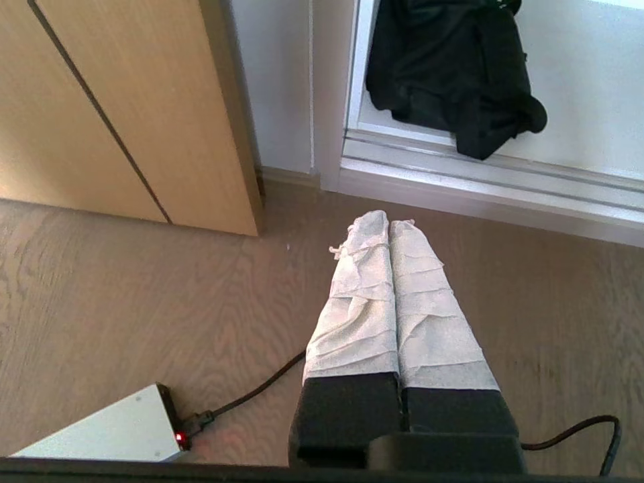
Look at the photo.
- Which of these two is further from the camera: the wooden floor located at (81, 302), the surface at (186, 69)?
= wooden floor located at (81, 302)
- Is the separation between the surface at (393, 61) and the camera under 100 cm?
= yes
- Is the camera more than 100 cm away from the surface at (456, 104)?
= no
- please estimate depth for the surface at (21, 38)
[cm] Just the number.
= 44.3
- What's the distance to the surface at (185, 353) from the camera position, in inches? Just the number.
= 27.8
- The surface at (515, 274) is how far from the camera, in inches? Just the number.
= 30.4
